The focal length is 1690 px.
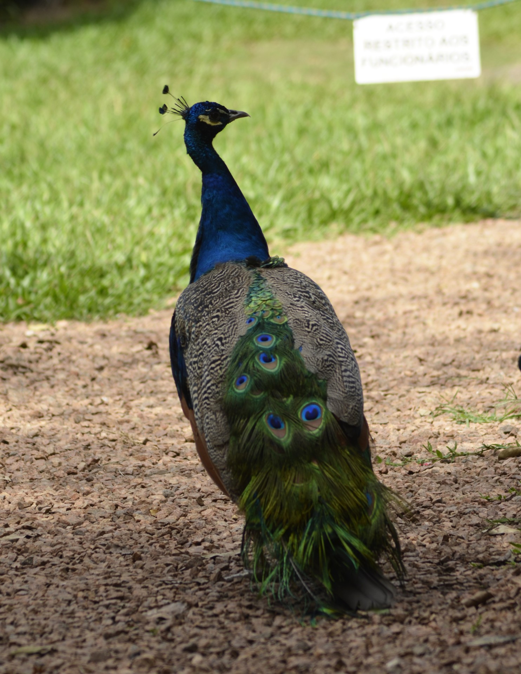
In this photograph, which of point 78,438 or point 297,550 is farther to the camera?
point 78,438

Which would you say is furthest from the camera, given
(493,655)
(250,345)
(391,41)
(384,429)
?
(391,41)

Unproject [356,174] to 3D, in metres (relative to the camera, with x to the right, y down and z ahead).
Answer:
(0.91, -1.54, 16.03)

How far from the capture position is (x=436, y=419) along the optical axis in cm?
826

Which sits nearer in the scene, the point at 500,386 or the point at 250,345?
the point at 250,345

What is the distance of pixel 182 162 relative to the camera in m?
17.0

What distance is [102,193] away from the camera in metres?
15.0

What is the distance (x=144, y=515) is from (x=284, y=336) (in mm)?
1622

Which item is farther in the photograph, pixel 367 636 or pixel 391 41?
pixel 391 41

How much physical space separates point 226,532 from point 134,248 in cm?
680

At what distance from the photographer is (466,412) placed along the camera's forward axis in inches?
327

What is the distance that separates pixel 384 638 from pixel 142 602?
37.7 inches

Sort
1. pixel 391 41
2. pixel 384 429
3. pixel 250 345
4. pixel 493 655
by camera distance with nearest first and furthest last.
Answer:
1. pixel 493 655
2. pixel 250 345
3. pixel 384 429
4. pixel 391 41

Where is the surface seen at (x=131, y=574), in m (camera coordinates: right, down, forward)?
(-0.43, 0.80, 5.66)

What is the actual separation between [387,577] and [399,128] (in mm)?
13662

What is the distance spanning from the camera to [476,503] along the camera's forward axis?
642 cm

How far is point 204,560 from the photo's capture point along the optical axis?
5.84m

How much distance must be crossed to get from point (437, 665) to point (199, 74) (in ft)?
78.2

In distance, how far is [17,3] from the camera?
43.0 meters

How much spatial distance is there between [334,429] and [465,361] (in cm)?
487

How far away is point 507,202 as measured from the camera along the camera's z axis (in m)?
15.1

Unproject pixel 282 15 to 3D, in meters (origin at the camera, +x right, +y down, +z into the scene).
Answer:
(0.55, -7.87, 41.41)

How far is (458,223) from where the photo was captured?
1488 cm
